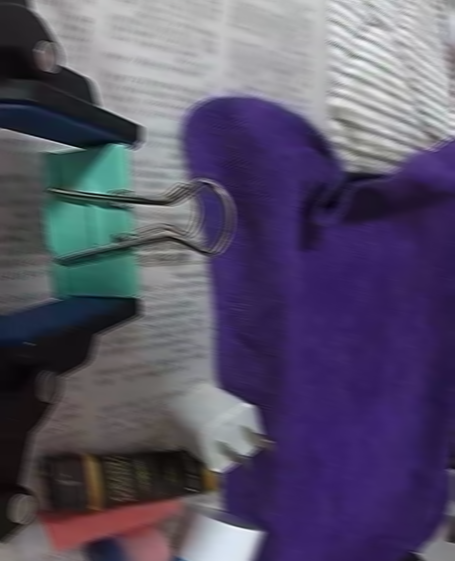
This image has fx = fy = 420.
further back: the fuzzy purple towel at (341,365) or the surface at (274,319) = The fuzzy purple towel at (341,365)
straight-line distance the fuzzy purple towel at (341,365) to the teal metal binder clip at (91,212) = 18 cm
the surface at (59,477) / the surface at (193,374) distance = 7 cm
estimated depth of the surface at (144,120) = 15 cm
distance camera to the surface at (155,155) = 16 cm
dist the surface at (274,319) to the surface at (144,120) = 9 cm
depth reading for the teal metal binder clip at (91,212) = 11 cm
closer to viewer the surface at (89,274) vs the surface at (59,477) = The surface at (89,274)
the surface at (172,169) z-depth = 16 cm
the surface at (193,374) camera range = 18 cm
